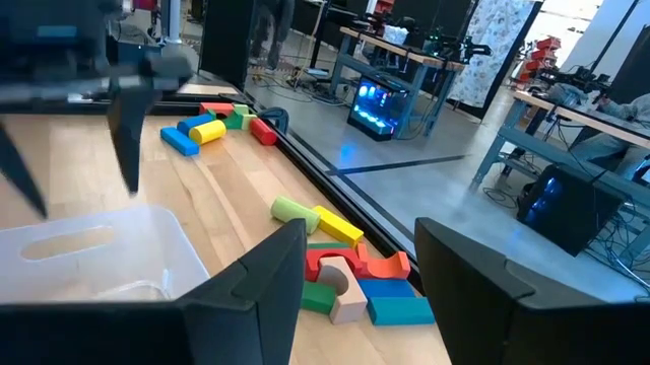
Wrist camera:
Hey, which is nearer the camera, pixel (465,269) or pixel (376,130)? pixel (465,269)
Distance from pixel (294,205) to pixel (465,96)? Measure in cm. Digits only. 465.7
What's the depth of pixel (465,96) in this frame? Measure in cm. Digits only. 449.2
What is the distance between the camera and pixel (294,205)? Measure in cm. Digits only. 42.9
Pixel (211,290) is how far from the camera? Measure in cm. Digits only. 6.2
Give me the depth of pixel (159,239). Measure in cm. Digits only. 30.3
